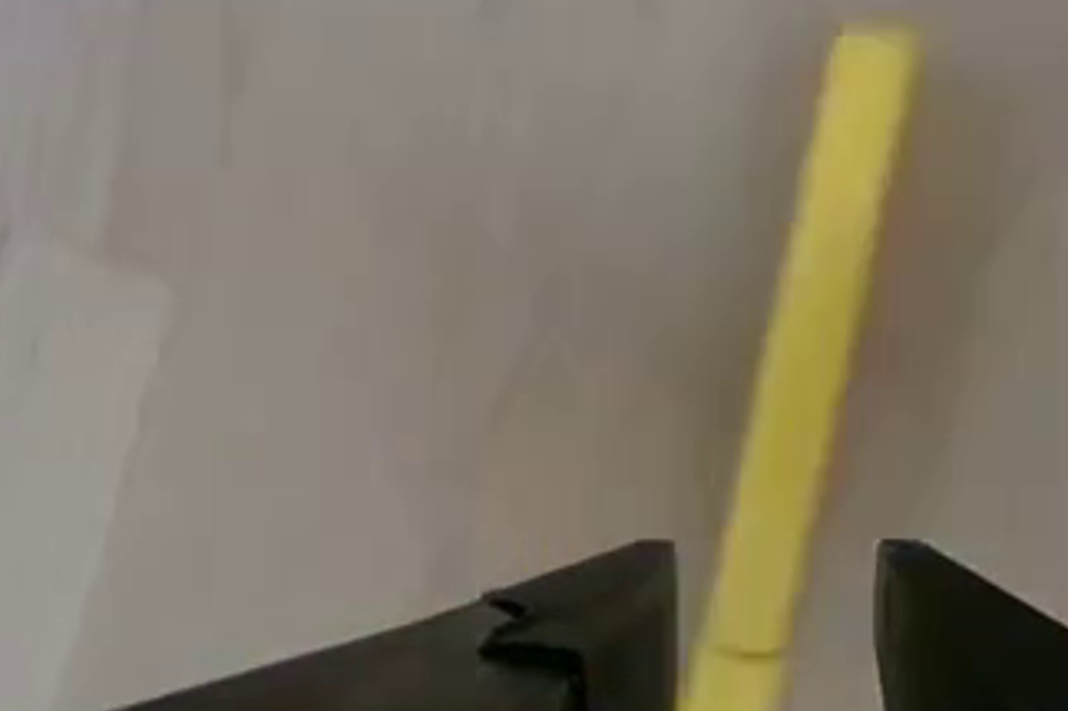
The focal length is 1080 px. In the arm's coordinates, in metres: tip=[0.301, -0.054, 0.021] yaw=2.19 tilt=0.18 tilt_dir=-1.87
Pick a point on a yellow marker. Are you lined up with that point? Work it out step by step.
Yellow marker: pixel (805, 295)
Going straight down, the gripper lands at: (749, 521)
Offset right in the picture ≈ 0.006 m
Offset up in the picture ≈ 0.028 m
Picture right, in the arm's axes = (cos(yaw), sin(yaw)) = (cos(2.19), sin(2.19)) = (-0.580, 0.814)
Picture up, in the arm's axes = (-sin(yaw), cos(yaw)) = (-0.814, -0.580)
Move = offset right × picture right + offset up × picture up = 0.006 × (-0.580, 0.814) + 0.028 × (-0.814, -0.580) = (-0.026, -0.011) m
New position = tip + move = (0.301, -0.054) + (-0.026, -0.011) = (0.275, -0.065) m
Length of the move = √((-0.026)² + (-0.011)²) = 0.028 m
Lined up (within 0.02 m)? 0.028 ≥ 0.02, so no
